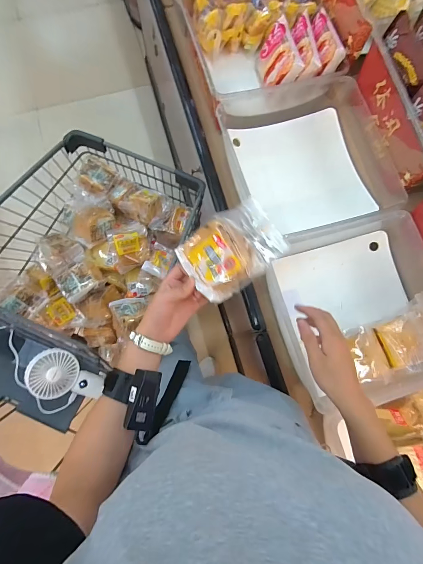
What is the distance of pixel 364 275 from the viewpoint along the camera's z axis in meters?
0.597

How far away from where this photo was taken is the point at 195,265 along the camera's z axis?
1.266ft

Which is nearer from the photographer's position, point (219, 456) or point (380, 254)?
point (219, 456)

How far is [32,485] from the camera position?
423 mm

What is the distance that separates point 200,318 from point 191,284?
982mm

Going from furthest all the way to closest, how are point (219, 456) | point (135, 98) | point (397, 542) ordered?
point (135, 98) > point (219, 456) > point (397, 542)

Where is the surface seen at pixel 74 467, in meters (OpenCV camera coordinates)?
(-0.162, 0.219, 0.346)

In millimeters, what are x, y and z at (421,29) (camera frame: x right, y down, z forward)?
(359, -431, 499)

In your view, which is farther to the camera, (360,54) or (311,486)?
(360,54)

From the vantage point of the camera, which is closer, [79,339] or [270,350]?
[270,350]

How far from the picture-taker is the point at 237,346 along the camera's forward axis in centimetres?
125.9

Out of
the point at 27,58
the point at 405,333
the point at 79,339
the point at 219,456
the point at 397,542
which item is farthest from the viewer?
the point at 27,58

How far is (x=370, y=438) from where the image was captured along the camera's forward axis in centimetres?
34.1

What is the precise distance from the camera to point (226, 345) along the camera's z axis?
129.6 cm

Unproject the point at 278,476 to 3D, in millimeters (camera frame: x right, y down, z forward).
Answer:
(51, 148, 222)

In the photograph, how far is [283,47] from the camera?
60.0 cm

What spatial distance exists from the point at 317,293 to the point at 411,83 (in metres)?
0.387

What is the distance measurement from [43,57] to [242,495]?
7.924 ft

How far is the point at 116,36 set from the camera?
1.555 m

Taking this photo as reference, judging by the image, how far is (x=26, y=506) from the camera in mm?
253

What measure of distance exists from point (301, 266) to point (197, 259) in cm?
29.9

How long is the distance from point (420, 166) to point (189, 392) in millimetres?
572

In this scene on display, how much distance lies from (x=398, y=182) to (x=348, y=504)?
1.877 ft
